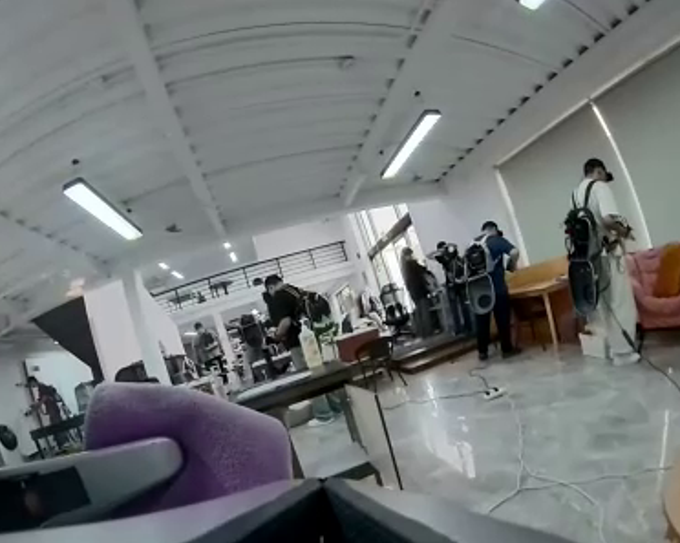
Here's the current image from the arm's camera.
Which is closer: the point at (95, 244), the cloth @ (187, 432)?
the cloth @ (187, 432)
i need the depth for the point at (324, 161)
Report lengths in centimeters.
~353.8 centimeters
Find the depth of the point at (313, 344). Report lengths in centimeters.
~169.1 centimeters
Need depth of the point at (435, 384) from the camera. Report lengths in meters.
~2.825 meters
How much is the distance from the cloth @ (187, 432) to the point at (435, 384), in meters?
~3.154 meters
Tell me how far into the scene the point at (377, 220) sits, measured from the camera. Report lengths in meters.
~5.918 meters
